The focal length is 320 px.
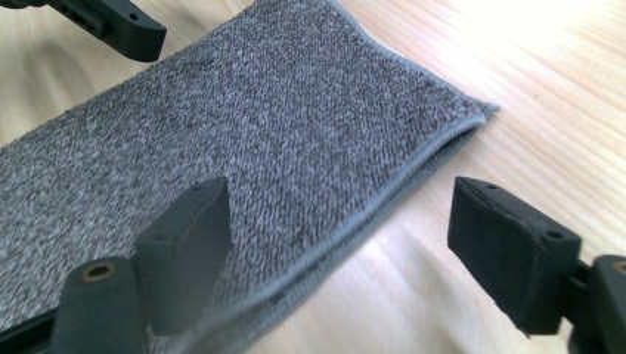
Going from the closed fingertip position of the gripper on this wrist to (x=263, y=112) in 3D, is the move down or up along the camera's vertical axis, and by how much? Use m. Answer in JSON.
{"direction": "up", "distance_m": 0.038}

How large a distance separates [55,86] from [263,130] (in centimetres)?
14.4

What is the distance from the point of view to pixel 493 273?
7.7cm

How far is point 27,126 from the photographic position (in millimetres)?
178

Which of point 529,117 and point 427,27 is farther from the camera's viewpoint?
point 427,27

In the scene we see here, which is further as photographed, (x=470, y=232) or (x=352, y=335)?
(x=352, y=335)

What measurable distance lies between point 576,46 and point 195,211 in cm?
21.5

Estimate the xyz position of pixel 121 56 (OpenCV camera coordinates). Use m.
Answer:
(-0.123, -0.077, 0.205)

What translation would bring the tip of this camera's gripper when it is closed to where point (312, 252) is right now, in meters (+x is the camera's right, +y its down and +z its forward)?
(-0.009, 0.023, 0.011)

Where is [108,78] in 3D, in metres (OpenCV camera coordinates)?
(-0.124, -0.060, 0.194)

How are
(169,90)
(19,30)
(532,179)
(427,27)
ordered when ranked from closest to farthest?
(532,179) < (169,90) < (427,27) < (19,30)

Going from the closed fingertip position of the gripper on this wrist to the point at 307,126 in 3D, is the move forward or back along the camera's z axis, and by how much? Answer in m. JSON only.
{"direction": "forward", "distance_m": 0.040}

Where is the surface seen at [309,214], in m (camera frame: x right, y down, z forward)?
(-0.001, 0.016, 0.131)

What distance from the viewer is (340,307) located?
11.5cm

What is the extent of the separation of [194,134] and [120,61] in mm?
96

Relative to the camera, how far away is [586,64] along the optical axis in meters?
0.168

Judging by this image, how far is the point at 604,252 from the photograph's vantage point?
117 mm

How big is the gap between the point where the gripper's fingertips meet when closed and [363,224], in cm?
2.4

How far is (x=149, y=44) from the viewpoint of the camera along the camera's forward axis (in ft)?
0.450

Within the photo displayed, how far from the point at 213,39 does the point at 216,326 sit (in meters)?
0.154

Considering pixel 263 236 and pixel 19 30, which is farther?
pixel 19 30

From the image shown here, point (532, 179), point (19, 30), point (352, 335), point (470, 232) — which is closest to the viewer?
point (470, 232)

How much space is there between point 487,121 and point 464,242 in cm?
9.0

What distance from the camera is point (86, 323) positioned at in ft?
0.160

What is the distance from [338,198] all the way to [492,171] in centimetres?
6.8

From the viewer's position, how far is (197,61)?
17.6 centimetres

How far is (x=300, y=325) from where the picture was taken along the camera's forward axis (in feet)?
0.370
